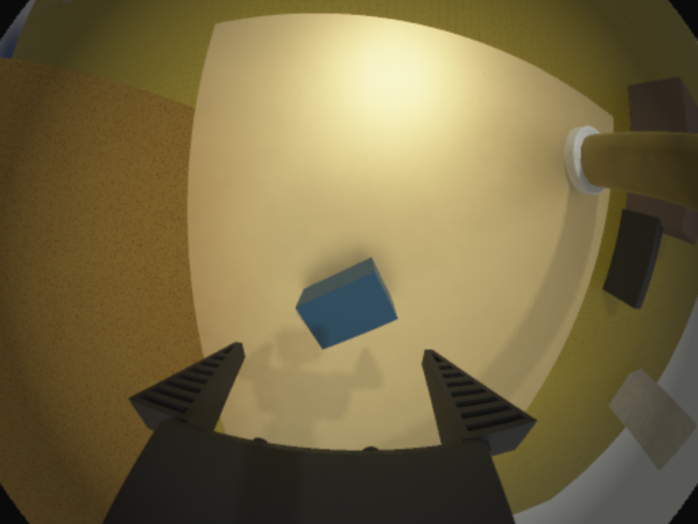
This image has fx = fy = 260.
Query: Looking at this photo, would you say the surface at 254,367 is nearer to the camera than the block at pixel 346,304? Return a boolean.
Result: false
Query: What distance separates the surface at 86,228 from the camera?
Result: about 30.5 centimeters
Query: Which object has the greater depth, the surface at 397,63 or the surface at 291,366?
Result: the surface at 291,366
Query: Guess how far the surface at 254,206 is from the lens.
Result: about 25.2 centimeters
